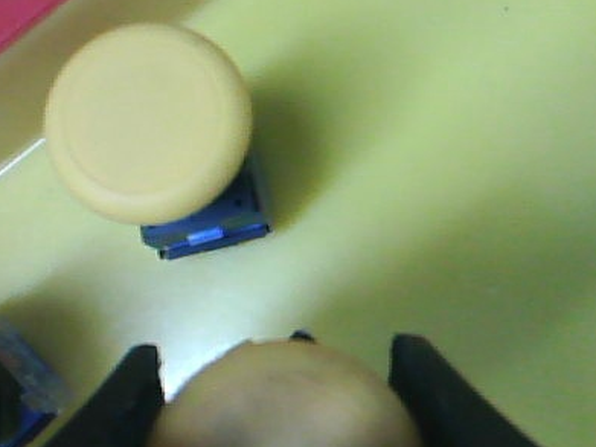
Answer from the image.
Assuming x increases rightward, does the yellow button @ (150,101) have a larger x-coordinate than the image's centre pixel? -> no
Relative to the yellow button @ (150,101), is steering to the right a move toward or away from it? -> away from
